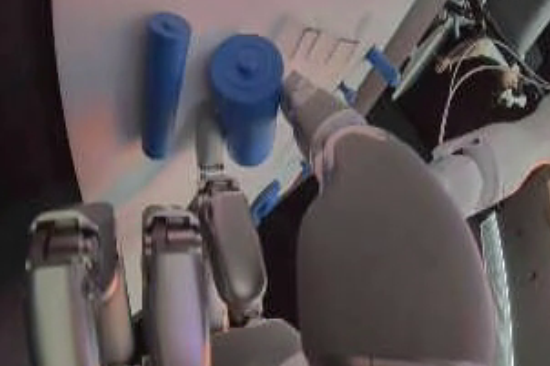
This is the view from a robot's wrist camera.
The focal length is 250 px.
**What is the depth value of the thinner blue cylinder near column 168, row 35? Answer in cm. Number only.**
6.8

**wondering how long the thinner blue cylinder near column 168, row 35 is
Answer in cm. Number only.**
4.9

